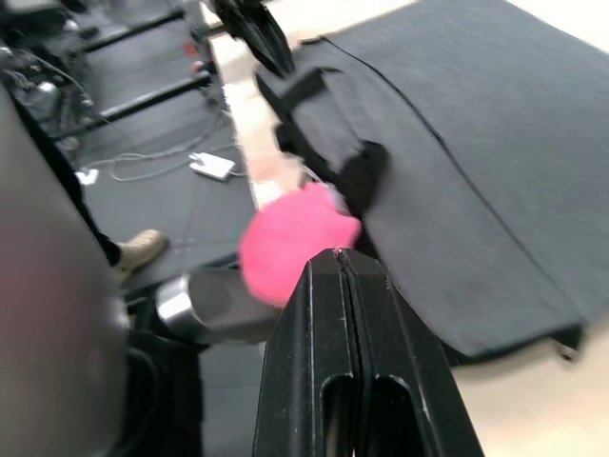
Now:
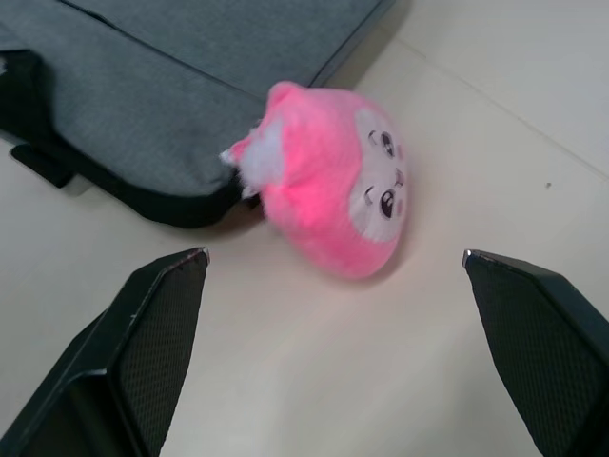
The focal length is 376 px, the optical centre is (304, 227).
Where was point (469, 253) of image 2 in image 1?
on the gripper
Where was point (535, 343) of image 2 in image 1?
on the gripper
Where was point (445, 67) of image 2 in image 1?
out of view
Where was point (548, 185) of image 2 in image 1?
out of view
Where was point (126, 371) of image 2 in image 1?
on the gripper
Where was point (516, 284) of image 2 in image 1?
on the gripper
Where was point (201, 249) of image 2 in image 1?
on the gripper
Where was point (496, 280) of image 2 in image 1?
on the gripper
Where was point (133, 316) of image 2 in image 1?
on the gripper
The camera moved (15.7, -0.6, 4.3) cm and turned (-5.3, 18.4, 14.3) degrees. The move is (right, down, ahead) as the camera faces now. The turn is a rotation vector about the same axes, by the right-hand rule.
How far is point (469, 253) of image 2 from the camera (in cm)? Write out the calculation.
In image 1: it moves with the camera, so can't triangulate
Estimated depth: about 10.0 cm
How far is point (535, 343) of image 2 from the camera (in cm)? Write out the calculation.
In image 1: it moves with the camera, so can't triangulate
Estimated depth: about 7.2 cm
